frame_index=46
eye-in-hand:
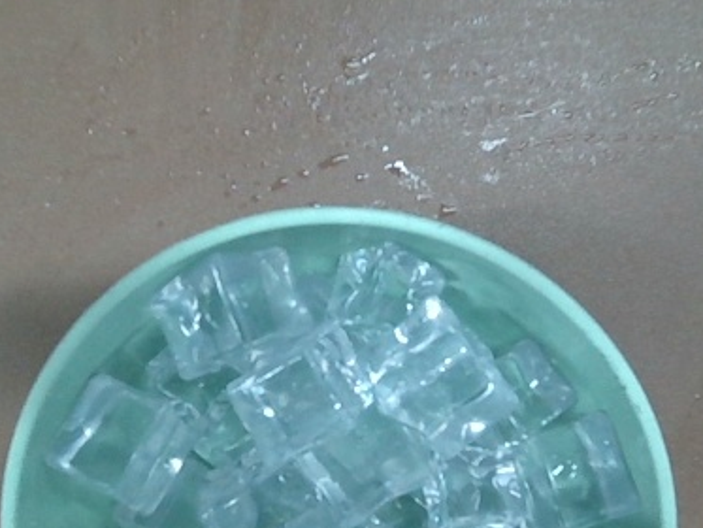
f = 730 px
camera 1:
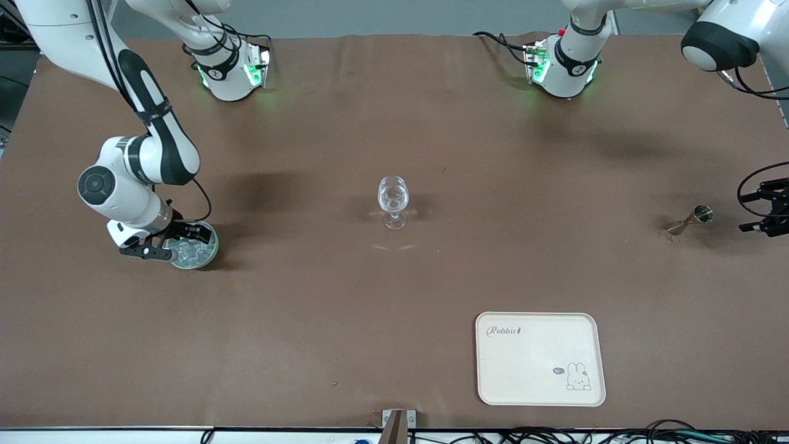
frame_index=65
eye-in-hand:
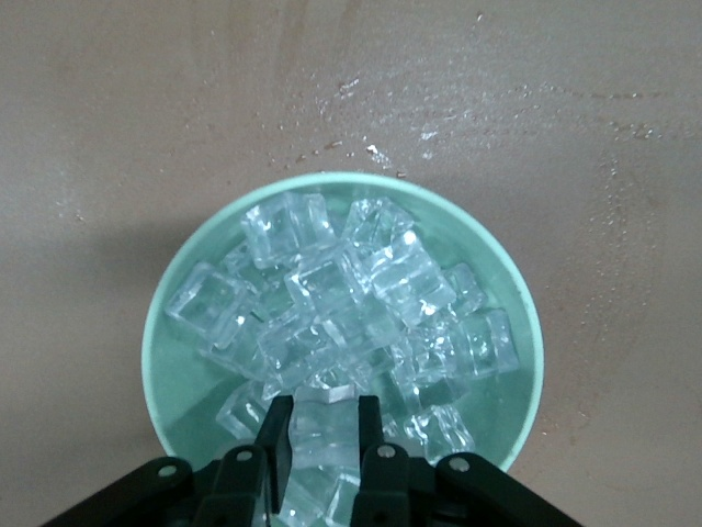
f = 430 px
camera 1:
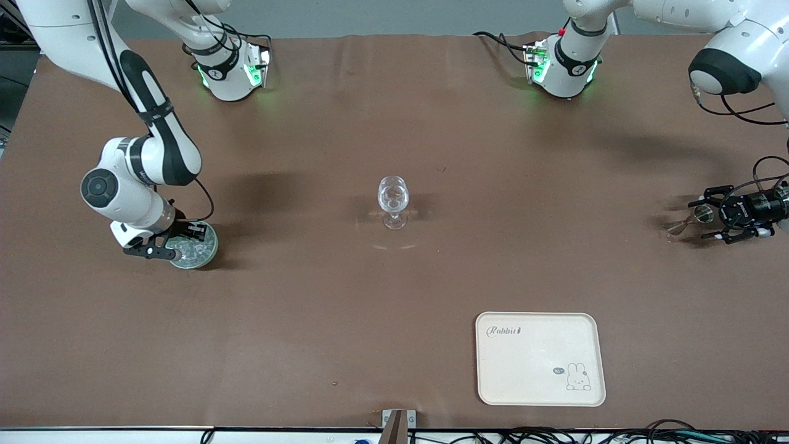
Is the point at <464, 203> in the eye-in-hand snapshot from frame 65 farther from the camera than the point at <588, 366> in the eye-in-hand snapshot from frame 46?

yes

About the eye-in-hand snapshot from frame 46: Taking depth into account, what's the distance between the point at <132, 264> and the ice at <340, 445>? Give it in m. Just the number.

0.078

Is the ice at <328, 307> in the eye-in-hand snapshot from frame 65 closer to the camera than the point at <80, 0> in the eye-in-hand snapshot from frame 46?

yes

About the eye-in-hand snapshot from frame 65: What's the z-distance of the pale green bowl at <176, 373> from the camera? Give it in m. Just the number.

0.150

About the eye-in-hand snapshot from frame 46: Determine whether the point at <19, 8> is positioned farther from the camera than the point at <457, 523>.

yes

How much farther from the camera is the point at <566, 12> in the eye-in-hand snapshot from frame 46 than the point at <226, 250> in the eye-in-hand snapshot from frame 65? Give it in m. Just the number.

0.044

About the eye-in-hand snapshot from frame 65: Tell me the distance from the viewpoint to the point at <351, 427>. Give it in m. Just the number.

0.145

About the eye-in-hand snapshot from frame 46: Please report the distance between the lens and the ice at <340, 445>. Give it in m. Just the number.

0.153

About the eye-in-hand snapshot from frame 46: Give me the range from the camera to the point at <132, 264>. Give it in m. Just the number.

0.193

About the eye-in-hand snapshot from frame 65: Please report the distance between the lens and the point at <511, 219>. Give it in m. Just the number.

0.186

